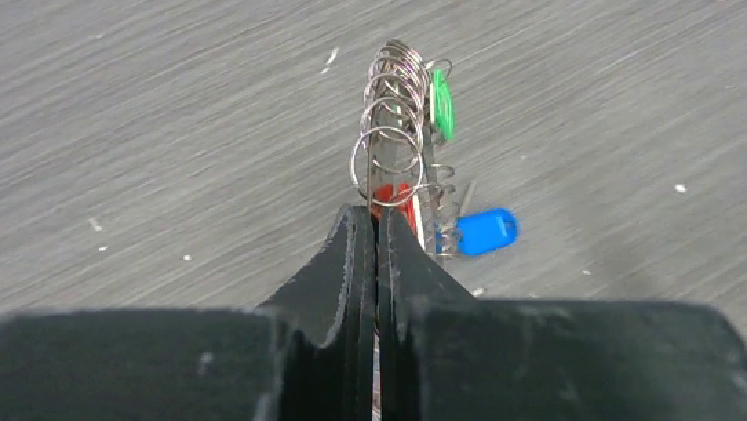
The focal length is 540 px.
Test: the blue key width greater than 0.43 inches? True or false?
true
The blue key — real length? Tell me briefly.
About 1.3 inches.
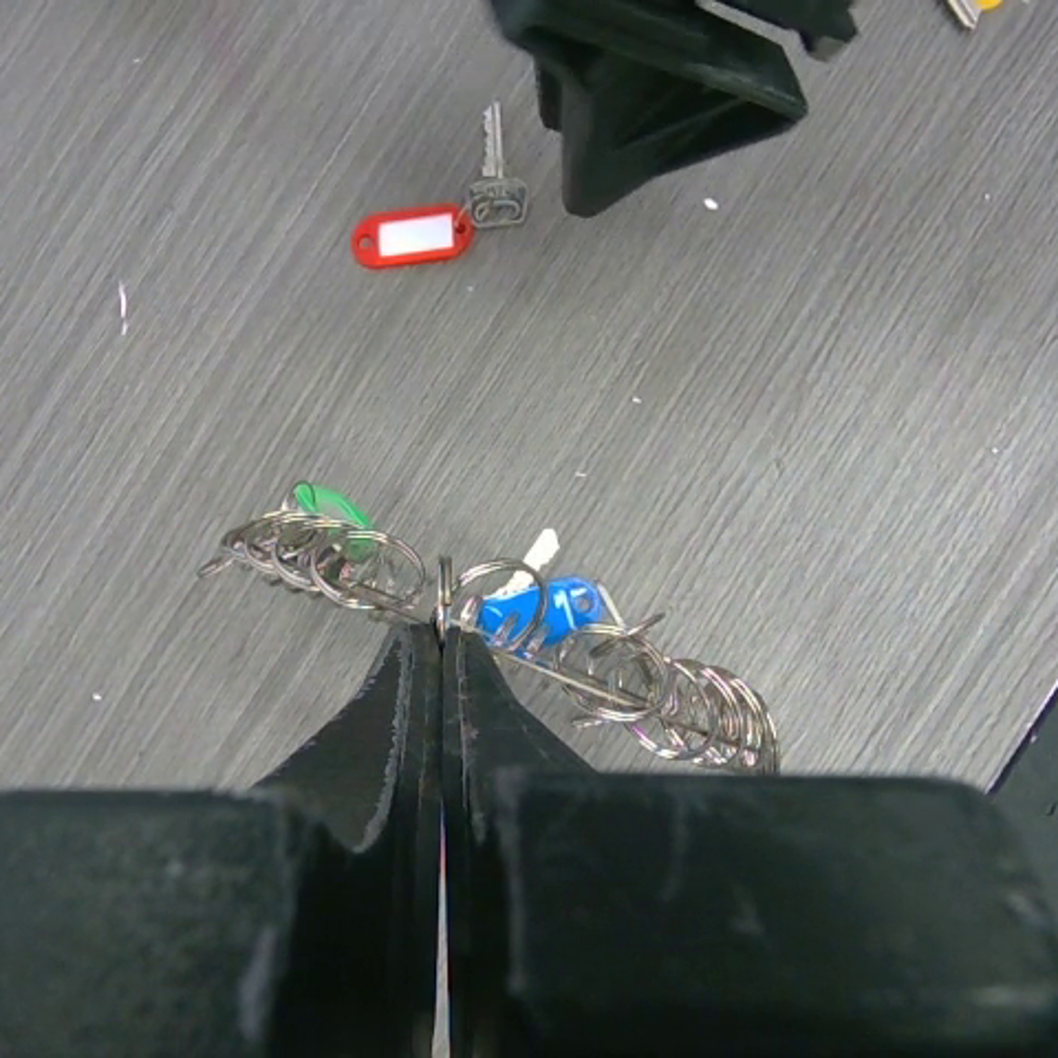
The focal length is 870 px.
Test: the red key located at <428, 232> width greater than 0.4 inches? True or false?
true
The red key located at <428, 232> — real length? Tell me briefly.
About 1.9 inches.
